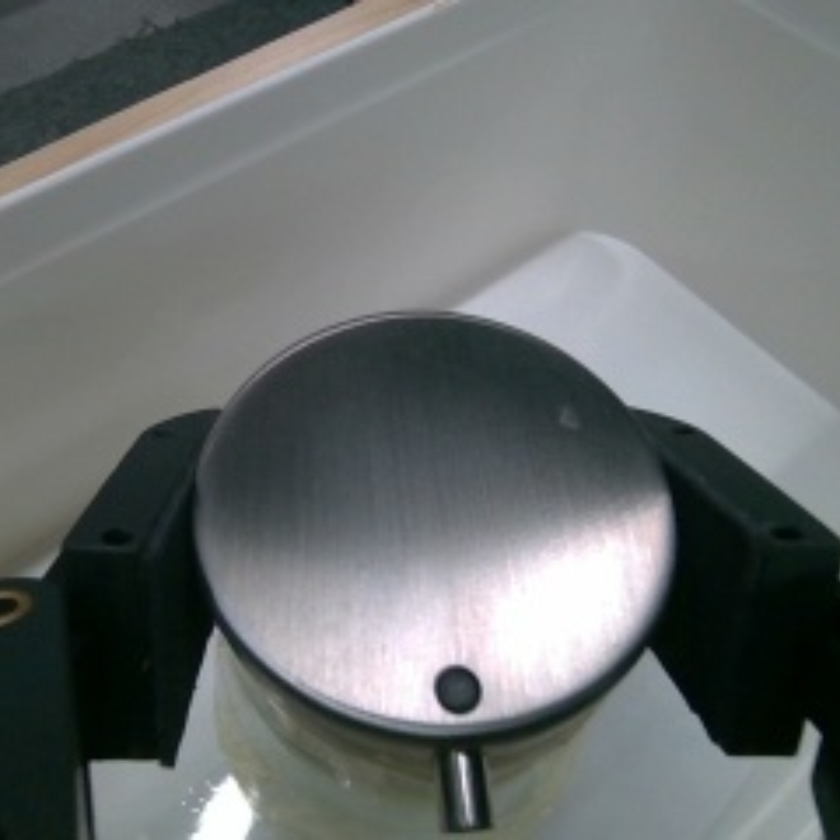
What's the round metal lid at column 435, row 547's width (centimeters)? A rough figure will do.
5
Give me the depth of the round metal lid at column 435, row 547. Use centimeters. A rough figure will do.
7
